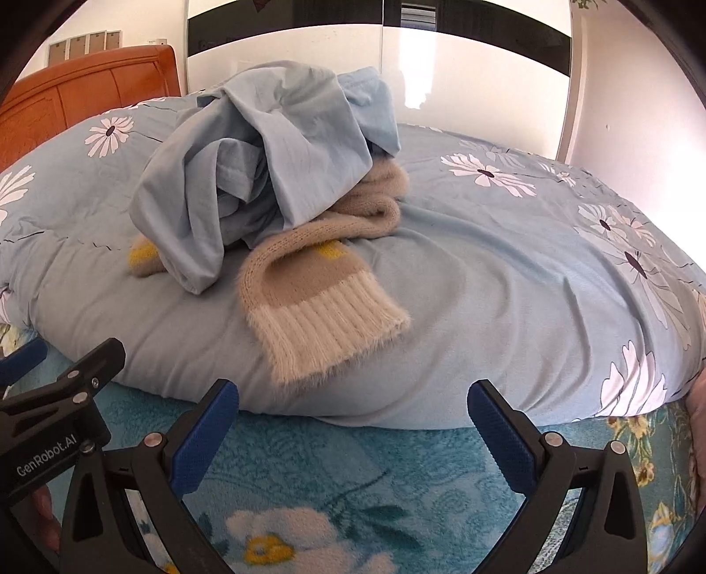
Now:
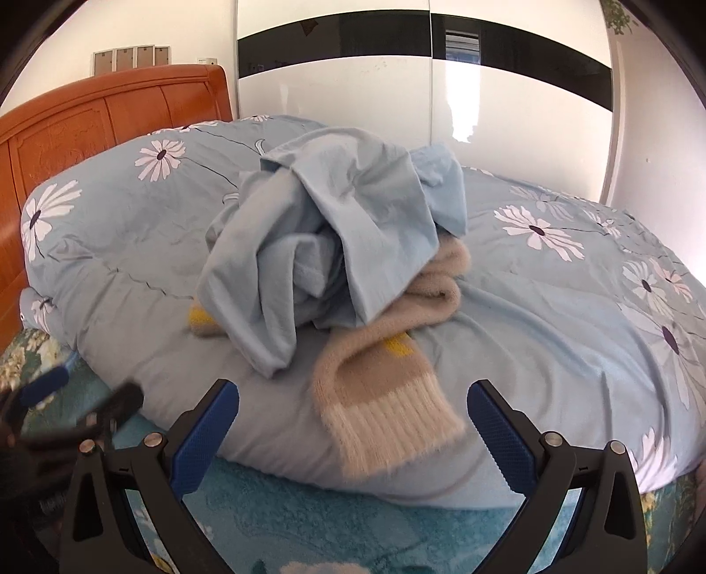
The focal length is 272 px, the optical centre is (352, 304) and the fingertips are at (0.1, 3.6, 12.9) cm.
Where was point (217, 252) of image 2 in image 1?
[148, 168]
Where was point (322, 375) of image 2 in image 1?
[248, 277]
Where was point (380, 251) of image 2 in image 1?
[307, 158]
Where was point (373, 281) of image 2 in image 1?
[300, 187]
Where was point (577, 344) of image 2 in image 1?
[533, 252]
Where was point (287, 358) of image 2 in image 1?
[215, 269]
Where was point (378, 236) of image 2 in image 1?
[304, 144]
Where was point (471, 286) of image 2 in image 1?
[412, 206]
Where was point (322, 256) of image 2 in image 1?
[246, 159]
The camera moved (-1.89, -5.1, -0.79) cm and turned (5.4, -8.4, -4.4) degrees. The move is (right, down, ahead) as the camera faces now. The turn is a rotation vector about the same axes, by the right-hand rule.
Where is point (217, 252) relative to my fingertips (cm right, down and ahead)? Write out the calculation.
In image 1: (148, 168)
Lens distortion: too large to triangulate
Estimated depth ~ 15.6 cm
Right of the camera ~ -8.6 cm
Down from the camera ~ -3.3 cm
Offset = (right, down, depth) - fingertips = (-8.6, -3.3, 15.6) - (0.1, 3.6, 12.9) = (-8.7, -6.9, 2.7) cm
Between the fingers? no
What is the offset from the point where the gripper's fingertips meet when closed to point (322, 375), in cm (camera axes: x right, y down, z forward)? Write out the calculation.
In image 1: (248, 277)
Lens distortion: small
Corrected for the turn = (248, 277) rotated by (-5.4, 8.4, 4.4) degrees = (293, 297)
Disparity in y = 297 - 375 = -78 px
Pixels from centre = 297 - 304 = -7 px
Depth = (focal length * move down - pixels from centre * move ahead) / disparity = (272 * (-5.1) - (-7) * (-0.79)) / (-78) = (-1387.2 - 5.53) / (-78) = -1392.73 / (-78) = 17.9 cm
Right of the camera = (x - centre x) * depth / focal length = (322 - 352) * 17.9 / 272 = -2.0 cm
Down from the camera = (y - centre y) * depth / focal length = (375 - 304) * 17.9 / 272 = 4.7 cm
Offset = (right, down, depth) - fingertips = (-2.0, 4.7, 17.9) - (0.1, 3.6, 12.9) = (-2.1, 1.1, 5.0) cm
Between the fingers? no
